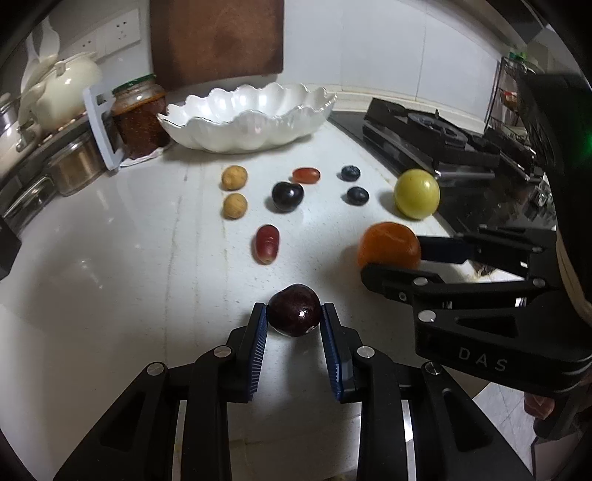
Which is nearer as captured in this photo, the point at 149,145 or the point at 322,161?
the point at 322,161

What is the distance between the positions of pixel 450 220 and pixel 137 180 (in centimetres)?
40.3

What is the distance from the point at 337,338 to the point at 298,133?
0.262m

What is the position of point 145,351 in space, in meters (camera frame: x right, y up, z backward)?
(-0.099, -0.067, -0.118)

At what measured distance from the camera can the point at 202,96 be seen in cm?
38.7

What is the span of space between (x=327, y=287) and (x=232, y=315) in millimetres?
67

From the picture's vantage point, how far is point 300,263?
168 millimetres

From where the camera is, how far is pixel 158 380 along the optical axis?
5.6cm

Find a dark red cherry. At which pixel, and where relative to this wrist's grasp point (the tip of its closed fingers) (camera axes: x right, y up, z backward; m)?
[295,315], offset (0.001, 0.003, 0.020)

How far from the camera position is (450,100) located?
1.631 feet

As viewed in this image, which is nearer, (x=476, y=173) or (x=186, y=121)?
(x=476, y=173)

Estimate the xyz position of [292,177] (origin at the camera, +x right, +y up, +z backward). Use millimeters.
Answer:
(-2, 83, -246)

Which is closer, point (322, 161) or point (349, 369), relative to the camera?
point (349, 369)

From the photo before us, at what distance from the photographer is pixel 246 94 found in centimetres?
39.0

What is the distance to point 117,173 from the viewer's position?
0.289 metres

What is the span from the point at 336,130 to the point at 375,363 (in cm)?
38.5

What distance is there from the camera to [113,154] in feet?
0.873

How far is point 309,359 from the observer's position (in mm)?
122
